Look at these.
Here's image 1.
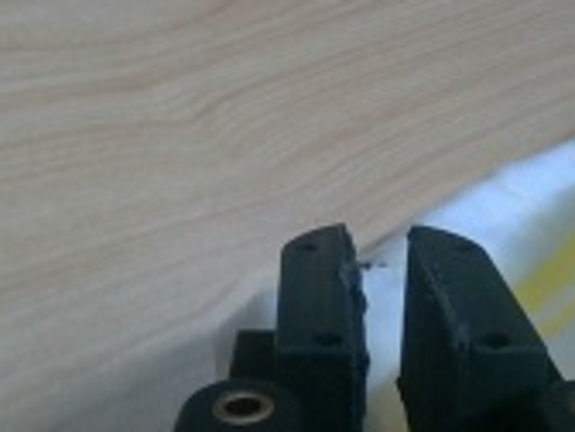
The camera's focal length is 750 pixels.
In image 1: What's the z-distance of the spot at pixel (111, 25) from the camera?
8.4 inches.
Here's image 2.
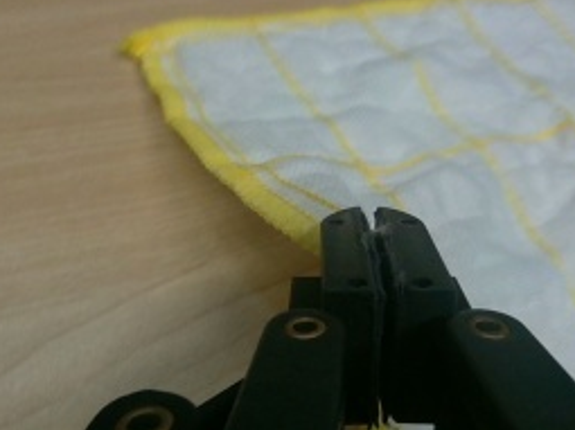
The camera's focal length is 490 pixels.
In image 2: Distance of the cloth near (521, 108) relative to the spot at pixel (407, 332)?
5.9 inches.
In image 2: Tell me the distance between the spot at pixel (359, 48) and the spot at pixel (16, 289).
5.9 inches.
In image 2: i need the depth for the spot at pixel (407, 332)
3.0 inches.
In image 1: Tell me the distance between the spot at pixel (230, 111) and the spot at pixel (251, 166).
0.8 inches.
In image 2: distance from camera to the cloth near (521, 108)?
7.6 inches.
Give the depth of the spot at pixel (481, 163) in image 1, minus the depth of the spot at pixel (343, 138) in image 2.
1.6 inches.
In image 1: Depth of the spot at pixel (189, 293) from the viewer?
6.4 inches.
